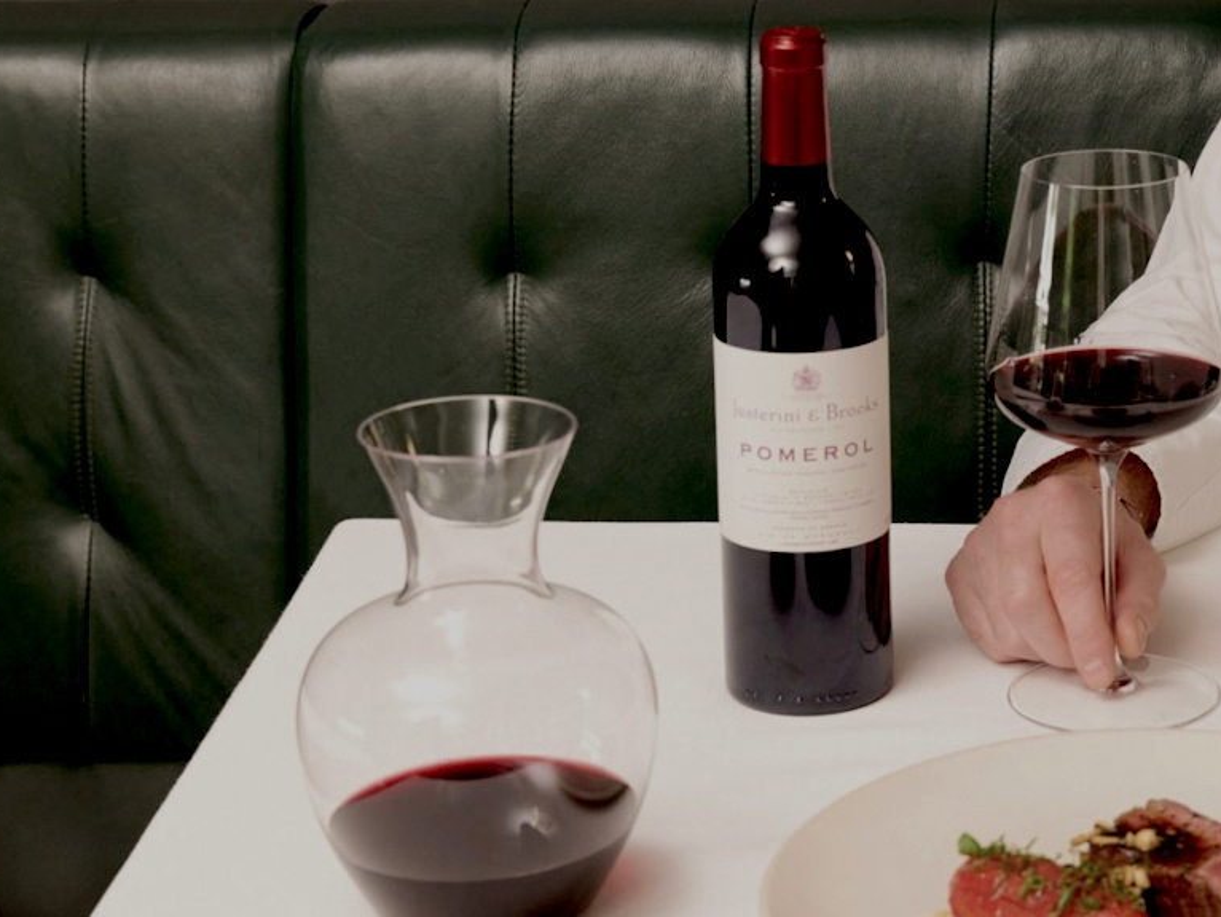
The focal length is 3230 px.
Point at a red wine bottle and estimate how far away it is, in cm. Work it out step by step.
Position in the image: (802, 415)
Edge pixels: (793, 27), (807, 712)
Span in pixels = √((807 - 793)² + (712 - 27)²) = 685 px
Actual span ≈ 28.1 cm
Depth = focal length · actual span / span in pixels = 3230 · 28.1 / 685 = 132.5 cm
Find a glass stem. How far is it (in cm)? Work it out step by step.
Position in the image: (1111, 563)
Edge pixels: (1108, 450), (1116, 692)
Span in pixels = √((1116 - 1108)² + (692 - 450)²) = 242 px
Actual span ≈ 10.6 cm
Depth = focal length · actual span / span in pixels = 3230 · 10.6 / 242 = 141.5 cm
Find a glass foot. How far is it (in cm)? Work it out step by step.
Position in the image: (1121, 707)
Edge pixels: (1011, 702), (1217, 692)
Span in pixels = √((1217 - 1011)² + (702 - 692)²) = 206 px
Actual span ≈ 9.0 cm
Depth = focal length · actual span / span in pixels = 3230 · 9.0 / 206 = 141.1 cm
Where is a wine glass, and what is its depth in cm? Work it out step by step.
Position in the image: (1108, 372)
Edge pixels: (1099, 152), (1118, 726)
Span in pixels = √((1118 - 1099)² + (726 - 152)²) = 574 px
Actual span ≈ 24.1 cm
Depth = focal length · actual span / span in pixels = 3230 · 24.1 / 574 = 135.6 cm
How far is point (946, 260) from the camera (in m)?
2.125
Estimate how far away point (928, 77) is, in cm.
210.3
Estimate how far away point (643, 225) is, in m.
2.137
